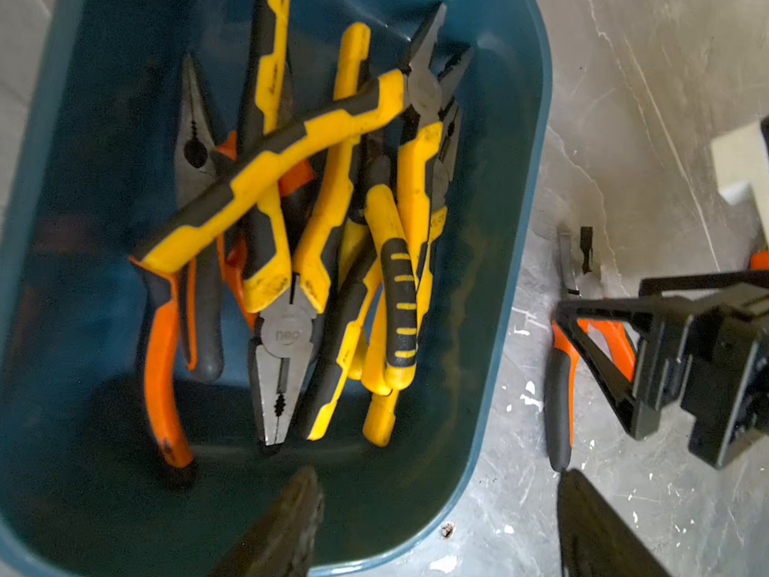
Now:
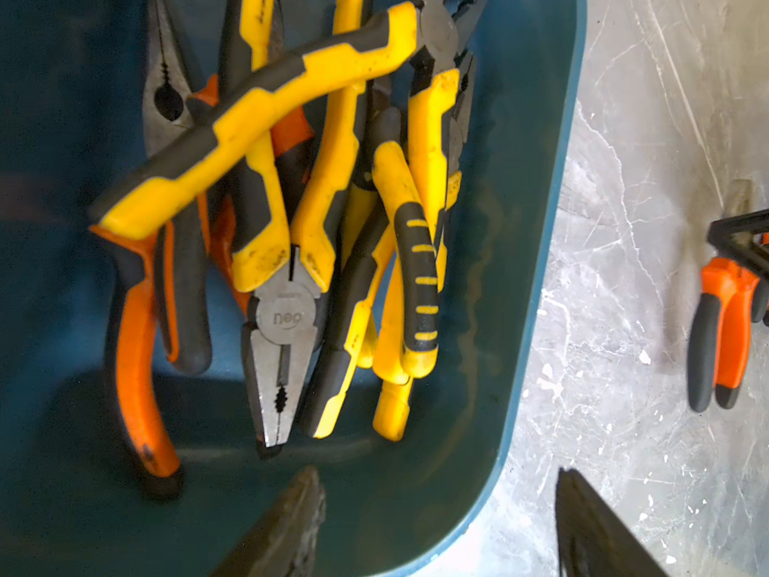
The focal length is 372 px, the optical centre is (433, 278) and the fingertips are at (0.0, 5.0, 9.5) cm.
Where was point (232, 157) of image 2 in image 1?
[245, 206]
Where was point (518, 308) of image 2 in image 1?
[490, 330]
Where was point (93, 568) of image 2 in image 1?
[122, 539]
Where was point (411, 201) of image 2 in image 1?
[396, 237]
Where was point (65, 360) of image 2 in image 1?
[104, 365]
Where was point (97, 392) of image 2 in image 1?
[128, 393]
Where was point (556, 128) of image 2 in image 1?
[524, 174]
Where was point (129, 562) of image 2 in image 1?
[150, 537]
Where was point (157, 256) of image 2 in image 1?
[182, 282]
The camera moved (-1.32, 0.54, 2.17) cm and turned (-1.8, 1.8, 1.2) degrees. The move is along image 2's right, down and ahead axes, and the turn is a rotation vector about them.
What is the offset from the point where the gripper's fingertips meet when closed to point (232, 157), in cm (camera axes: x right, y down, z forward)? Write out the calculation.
Same point in image 1: (245, 206)
Lens distortion: small
Corrected for the turn = (245, 206) rotated by (1.8, -1.8, -1.2) degrees = (227, 197)
Shift in y = 197 − 157 = 40 px
Pixels from centre = 197 − 278 = -81 px
Depth = (focal length × move down − pixels from centre × move ahead) / shift = (372 × 0.54 − (-81) × 2.17) / 40 = (200.88 − (-175.77)) / 40 = 376.65 / 40 = 9.4 cm
Right of the camera ≈ -5.1 cm
Down from the camera ≈ -2.9 cm
From the fingertips = (right, down, depth) − fingertips = (-5.1, -2.9, 9.4) − (0.0, 5.0, 9.5) = (-5.1, -7.9, -0.1) cm
Would closing now pinch that exact spot? no
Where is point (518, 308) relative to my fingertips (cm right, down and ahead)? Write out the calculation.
Same point in image 1: (490, 330)
Lens distortion: small
Corrected for the turn = (490, 330) rotated by (1.8, -1.8, -1.2) degrees = (479, 317)
Shift in x = 479 − 518 = -39 px
Pixels from centre = 479 − 433 = 46 px
Depth = (focal length × move right − pixels from centre × move ahead) / shift = (372 × (-1.32) − 46 × 2.17) / (-39) = (-491.04 − 99.82) / (-39) = -590.86 / (-39) = 15.2 cm
Right of the camera = (x − centre x) × depth / focal length = (518 − 433) × 15.2 / 372 = 3.5 cm
Down from the camera = (y − centre y) × depth / focal length = (308 − 278) × 15.2 / 372 = 1.2 cm
From the fingertips = (right, down, depth) − fingertips = (3.5, 1.2, 15.2) − (0.0, 5.0, 9.5) = (3.5, -3.8, 5.7) cm
Would closing now pinch that exact spot? no
